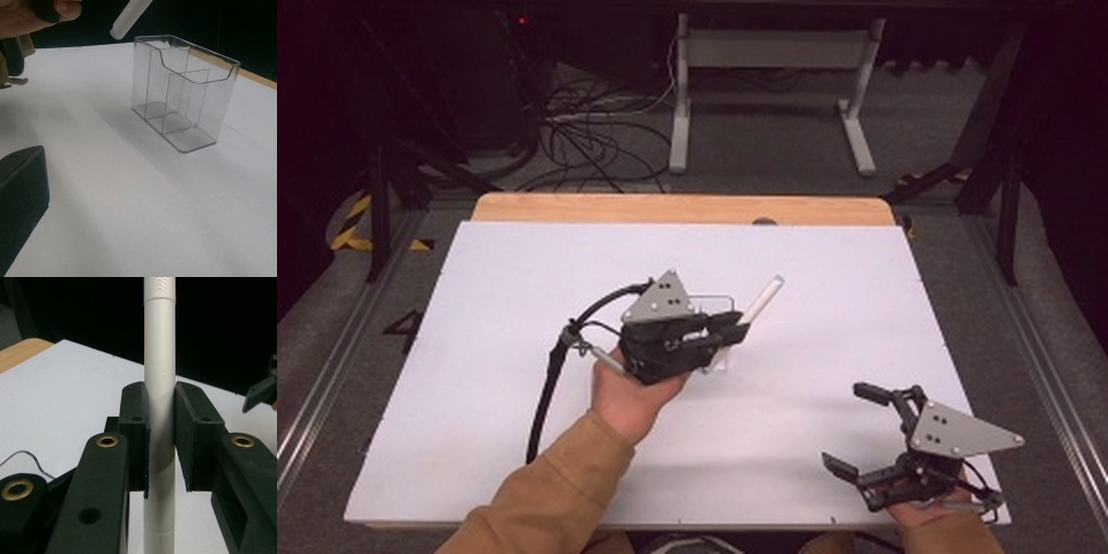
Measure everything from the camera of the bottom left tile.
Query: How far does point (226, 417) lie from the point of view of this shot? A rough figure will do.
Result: Estimated at 39cm.
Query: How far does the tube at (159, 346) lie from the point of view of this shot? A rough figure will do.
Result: Estimated at 9cm.
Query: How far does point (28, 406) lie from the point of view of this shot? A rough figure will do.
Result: Estimated at 38cm.
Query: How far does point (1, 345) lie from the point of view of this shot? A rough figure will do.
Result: Estimated at 173cm.
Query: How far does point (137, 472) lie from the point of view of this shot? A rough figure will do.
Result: Estimated at 8cm.
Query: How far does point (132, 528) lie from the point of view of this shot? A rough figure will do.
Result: Estimated at 25cm.
